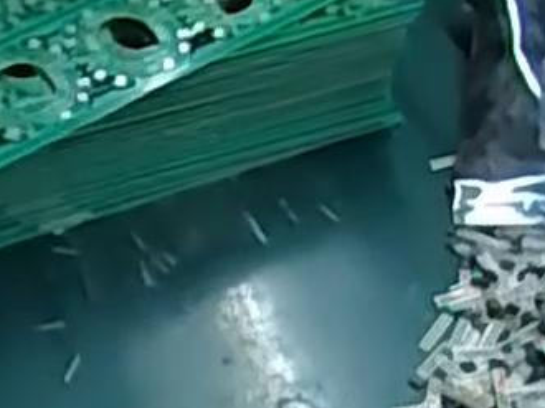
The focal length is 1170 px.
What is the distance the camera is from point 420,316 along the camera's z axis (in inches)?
13.91

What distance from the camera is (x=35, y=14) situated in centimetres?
34.4

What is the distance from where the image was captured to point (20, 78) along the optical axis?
0.329 m

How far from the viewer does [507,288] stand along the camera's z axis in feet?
1.171

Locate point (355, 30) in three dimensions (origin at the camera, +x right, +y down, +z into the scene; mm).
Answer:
(25, -53, 358)

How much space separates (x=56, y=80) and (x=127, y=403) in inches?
3.70

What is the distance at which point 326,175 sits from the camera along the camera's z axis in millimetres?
388

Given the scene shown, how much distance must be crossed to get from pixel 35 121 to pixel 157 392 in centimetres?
8.5

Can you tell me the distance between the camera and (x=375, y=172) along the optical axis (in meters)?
0.391

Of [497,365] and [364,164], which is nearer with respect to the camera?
[497,365]

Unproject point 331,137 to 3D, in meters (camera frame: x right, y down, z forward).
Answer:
(0.020, -0.022, 0.393)

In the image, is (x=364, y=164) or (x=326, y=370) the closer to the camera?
(x=326, y=370)

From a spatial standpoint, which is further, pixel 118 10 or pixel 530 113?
pixel 530 113

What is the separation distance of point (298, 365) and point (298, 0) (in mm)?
110

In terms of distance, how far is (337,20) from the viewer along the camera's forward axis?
0.356 metres

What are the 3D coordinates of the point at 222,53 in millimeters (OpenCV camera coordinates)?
(-15, -44, 341)

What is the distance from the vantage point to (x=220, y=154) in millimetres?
376

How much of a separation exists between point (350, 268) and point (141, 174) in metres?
0.072

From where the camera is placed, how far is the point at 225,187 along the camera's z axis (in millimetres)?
383

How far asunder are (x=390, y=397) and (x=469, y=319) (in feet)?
0.121

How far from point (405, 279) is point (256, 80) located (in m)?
0.076
